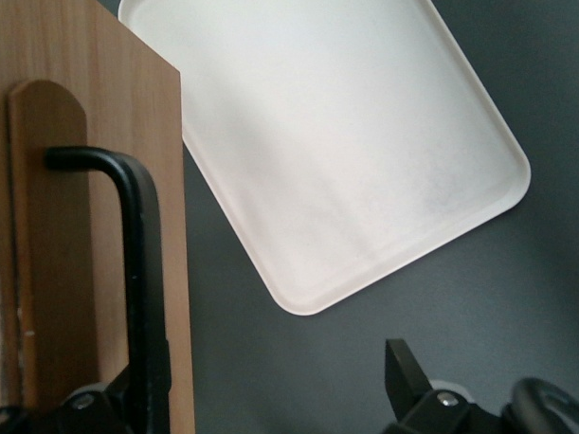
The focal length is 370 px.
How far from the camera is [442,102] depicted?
1.107 ft

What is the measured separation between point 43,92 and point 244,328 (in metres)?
0.306

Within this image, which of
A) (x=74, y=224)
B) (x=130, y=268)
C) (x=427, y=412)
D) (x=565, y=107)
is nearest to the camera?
(x=427, y=412)

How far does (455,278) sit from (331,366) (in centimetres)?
15.1

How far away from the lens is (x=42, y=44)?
0.427 feet

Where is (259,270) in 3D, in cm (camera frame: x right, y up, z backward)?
(-3.1, -5.5, -37.4)

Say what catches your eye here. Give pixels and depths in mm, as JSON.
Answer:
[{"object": "thin black handle", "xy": [137, 267], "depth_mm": 112}]

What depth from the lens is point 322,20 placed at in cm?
35.4

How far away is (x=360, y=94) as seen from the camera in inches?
13.79

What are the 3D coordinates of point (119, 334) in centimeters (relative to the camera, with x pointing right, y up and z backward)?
(-7.3, -5.0, -15.7)

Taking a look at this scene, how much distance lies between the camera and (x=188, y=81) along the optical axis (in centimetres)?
37.9

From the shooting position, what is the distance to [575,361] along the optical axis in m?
0.329

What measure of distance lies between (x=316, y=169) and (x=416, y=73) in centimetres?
12.9

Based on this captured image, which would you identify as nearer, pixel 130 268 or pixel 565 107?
pixel 130 268

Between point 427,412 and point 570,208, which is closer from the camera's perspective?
point 427,412

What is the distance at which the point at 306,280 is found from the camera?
1.206 feet

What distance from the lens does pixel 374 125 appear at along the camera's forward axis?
0.350 m

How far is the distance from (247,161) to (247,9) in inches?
6.01
